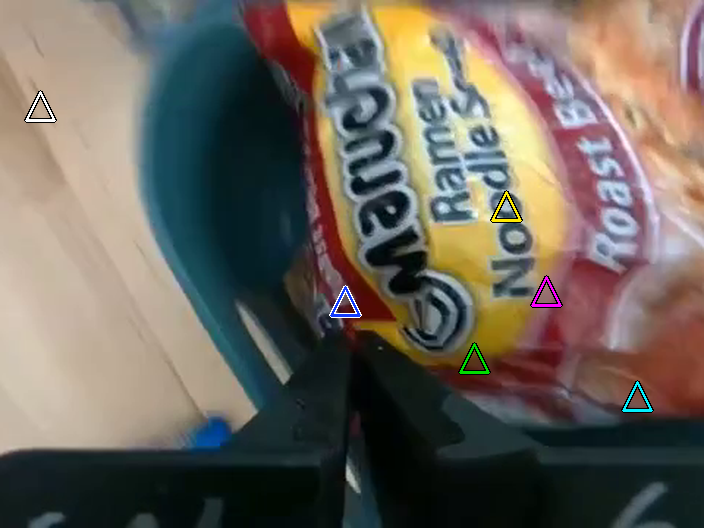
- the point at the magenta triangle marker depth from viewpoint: 0.110 m
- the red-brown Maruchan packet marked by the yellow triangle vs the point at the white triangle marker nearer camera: The red-brown Maruchan packet marked by the yellow triangle
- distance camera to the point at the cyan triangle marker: 0.116 m
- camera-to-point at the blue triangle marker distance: 0.114 m
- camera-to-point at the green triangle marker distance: 0.112 m
